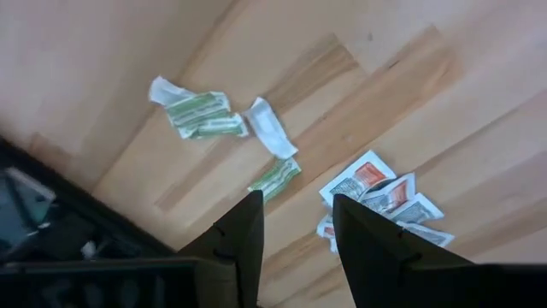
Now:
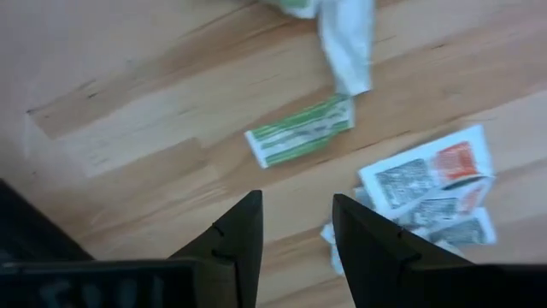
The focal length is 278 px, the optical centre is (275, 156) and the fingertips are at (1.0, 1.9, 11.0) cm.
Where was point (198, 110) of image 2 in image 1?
[221, 183]
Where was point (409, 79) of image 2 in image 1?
[317, 139]
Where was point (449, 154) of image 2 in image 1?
[362, 171]
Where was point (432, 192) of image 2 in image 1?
[364, 195]
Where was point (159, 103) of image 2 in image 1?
[204, 184]
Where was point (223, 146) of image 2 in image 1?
[240, 197]
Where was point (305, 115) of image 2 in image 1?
[271, 173]
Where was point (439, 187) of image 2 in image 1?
[366, 191]
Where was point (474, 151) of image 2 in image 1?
[376, 165]
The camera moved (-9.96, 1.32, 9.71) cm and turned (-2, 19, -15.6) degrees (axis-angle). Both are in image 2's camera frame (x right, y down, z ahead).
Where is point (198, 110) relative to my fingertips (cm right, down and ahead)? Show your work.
In image 1: (221, 183)
Lens distortion: small
Without the rotation = (221, 183) rotated by (2, -19, 15.6) degrees = (111, 145)
Disparity in x = 111 - 198 = -87 px
Pixels from centre = 111 - 275 = -164 px
Depth = (focal length * move right - pixels from centre * move ahead) / disparity = (278 * (-9.96) - (-164) * 9.71) / (-87) = (-2768.88 - (-1592.44)) / (-87) = -1176.44 / (-87) = 13.5 cm
Right of the camera = (x - centre x) * depth / focal length = (198 - 275) * 13.5 / 278 = -3.7 cm
Down from the camera = (y - centre y) * depth / focal length = (110 - 156) * 13.5 / 278 = -2.2 cm
From the fingertips = (right, down, depth) - fingertips = (-3.7, -2.2, 13.5) - (1.0, 1.9, 11.0) = (-4.7, -4.1, 2.5) cm
Is that point where the fingertips would close? no
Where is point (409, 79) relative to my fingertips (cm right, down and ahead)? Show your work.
In image 1: (317, 139)
Lens distortion: small
Without the rotation = (317, 139) rotated by (2, -19, 15.6) degrees = (229, 129)
Disparity in x = 229 - 409 = -180 px
Pixels from centre = 229 - 275 = -46 px
Depth = (focal length * move right - pixels from centre * move ahead) / disparity = (278 * (-9.96) - (-46) * 9.71) / (-180) = (-2768.88 - (-446.66)) / (-180) = -2322.22 / (-180) = 12.9 cm
Right of the camera = (x - centre x) * depth / focal length = (409 - 275) * 12.9 / 278 = 6.2 cm
Down from the camera = (y - centre y) * depth / focal length = (79 - 156) * 12.9 / 278 = -3.6 cm
From the fingertips = (right, down, depth) - fingertips = (6.2, -3.6, 12.9) - (1.0, 1.9, 11.0) = (5.2, -5.5, 1.9) cm
Is that point where the fingertips would close? no
